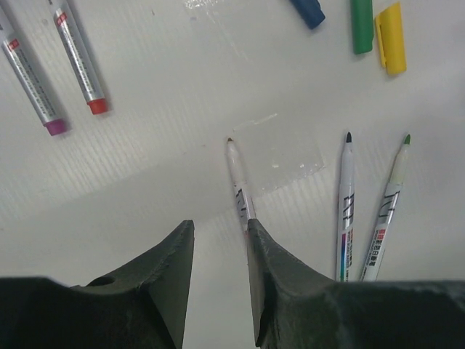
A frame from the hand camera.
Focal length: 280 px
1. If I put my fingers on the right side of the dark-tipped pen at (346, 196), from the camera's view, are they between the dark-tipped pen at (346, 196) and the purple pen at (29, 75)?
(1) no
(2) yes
1
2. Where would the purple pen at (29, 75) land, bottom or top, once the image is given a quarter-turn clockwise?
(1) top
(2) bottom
1
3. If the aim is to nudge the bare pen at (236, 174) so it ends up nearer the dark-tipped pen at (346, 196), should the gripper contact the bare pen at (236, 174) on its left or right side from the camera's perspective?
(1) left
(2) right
1
